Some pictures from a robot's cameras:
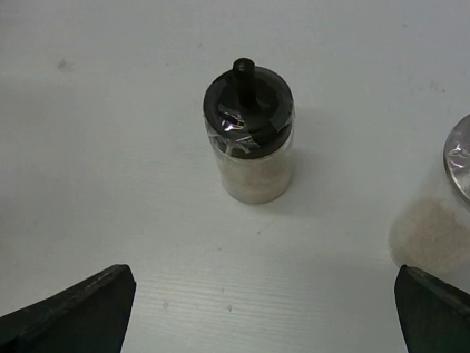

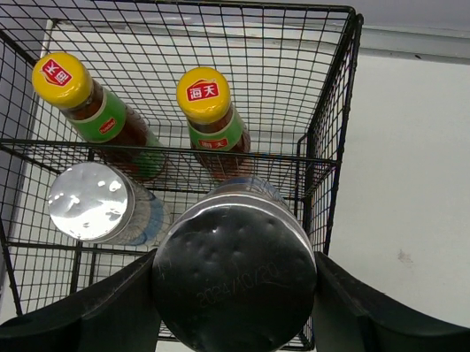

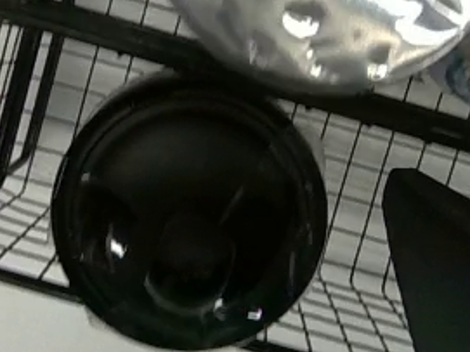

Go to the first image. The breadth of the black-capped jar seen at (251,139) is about 0.059 m.
